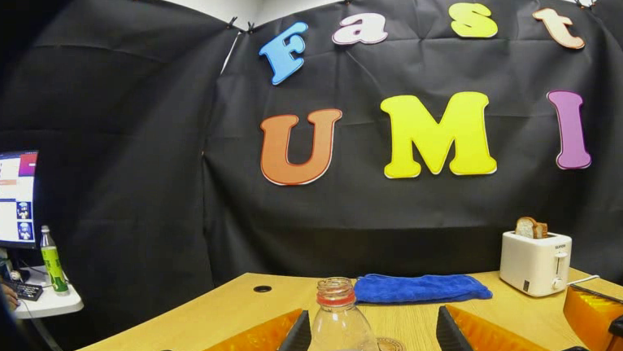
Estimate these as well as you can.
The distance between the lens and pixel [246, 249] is 35 in.
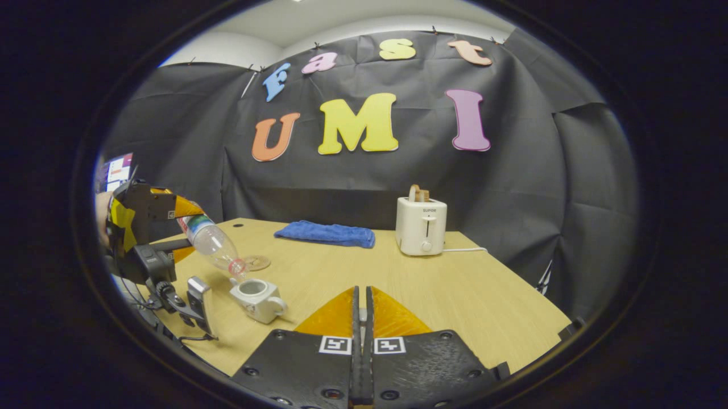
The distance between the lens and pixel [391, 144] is 26 in.
